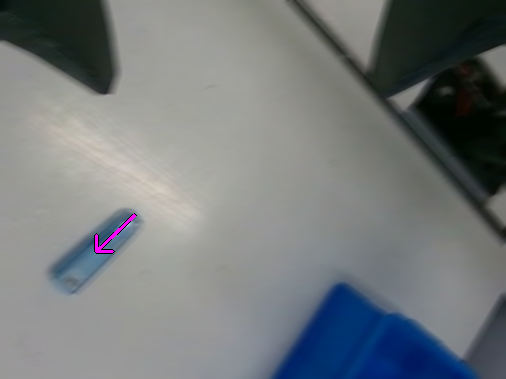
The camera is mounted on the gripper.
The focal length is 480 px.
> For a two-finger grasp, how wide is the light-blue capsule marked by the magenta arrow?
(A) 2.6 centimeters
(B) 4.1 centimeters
A
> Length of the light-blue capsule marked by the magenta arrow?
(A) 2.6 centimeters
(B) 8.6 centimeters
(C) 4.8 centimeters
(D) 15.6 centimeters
B
